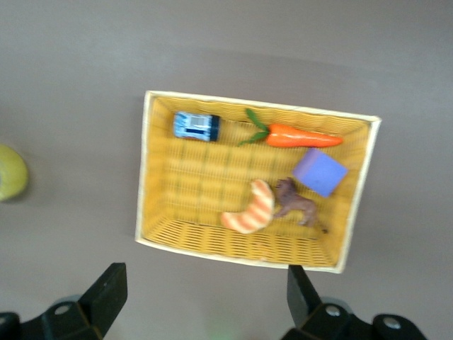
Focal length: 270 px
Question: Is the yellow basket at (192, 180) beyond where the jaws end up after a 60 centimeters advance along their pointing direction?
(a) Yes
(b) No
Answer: (b) No

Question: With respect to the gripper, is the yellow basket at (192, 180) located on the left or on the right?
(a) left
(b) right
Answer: (a) left

